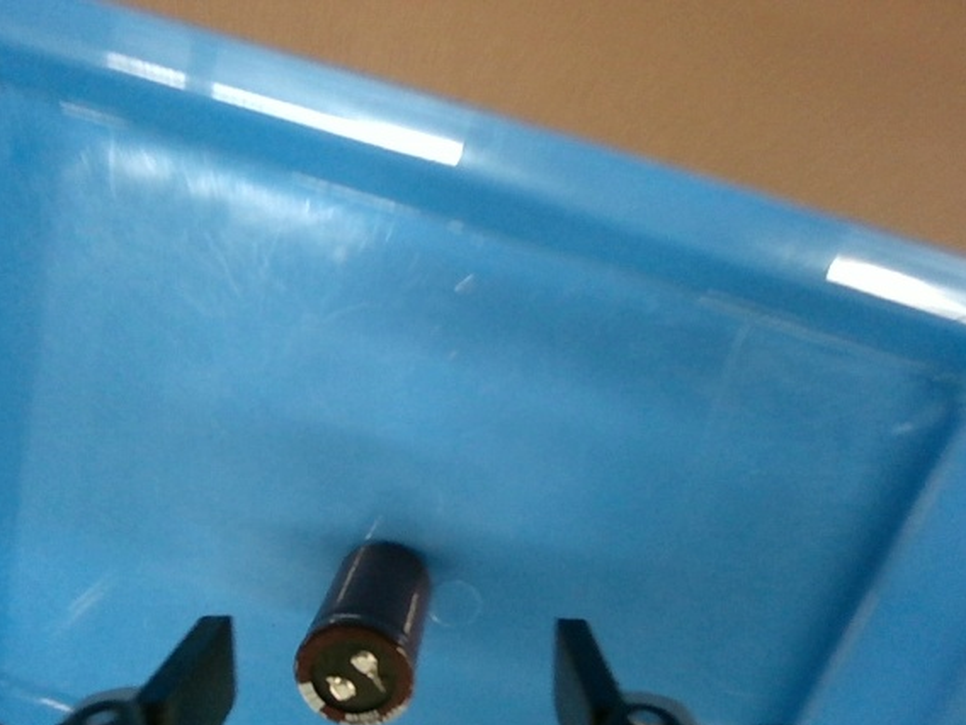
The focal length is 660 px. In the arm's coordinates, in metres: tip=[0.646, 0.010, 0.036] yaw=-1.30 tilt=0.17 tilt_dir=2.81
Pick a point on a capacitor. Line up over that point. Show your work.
Capacitor: pixel (357, 647)
Spot straight below the gripper: (392, 665)
Error right in the image: about -0.007 m
Error up in the image: about 0.008 m
Image right, in the arm's axes = (cos(yaw), sin(yaw)) = (cos(-1.30), sin(-1.30)) = (0.267, -0.964)
Image up, in the arm's axes = (-sin(yaw), cos(yaw)) = (0.964, 0.267)
Move = error right * image right + error up * image up = -0.007 * (0.267, -0.964) + 0.008 * (0.964, 0.267) = (0.006, 0.009) m
Goal = tip + move = (0.646, 0.010) + (0.006, 0.009) = (0.652, 0.019) m
Distance to move = sqrt(0.006^2 + 0.009^2) = 0.011 m
Already lined up (within 0.02 m)? 0.011 < 0.02, so yes
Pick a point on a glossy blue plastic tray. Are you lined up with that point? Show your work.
Glossy blue plastic tray: pixel (237, 310)
Spot straight below the gripper: (392, 665)
Error right in the image: about -0.047 m
Error up in the image: about 0.086 m
Image right, in the arm's axes = (cos(yaw), sin(yaw)) = (cos(-1.30), sin(-1.30)) = (0.267, -0.964)
Image up, in the arm's axes = (-sin(yaw), cos(yaw)) = (0.964, 0.267)
Move = error right * image right + error up * image up = -0.047 * (0.267, -0.964) + 0.086 * (0.964, 0.267) = (0.070, 0.068) m
Goal = tip + move = (0.646, 0.010) + (0.070, 0.068) = (0.716, 0.078) m
Distance to move = sqrt(0.070^2 + 0.068^2) = 0.098 m
Lined up (within 0.02 m)? 0.098 >= 0.02, so no
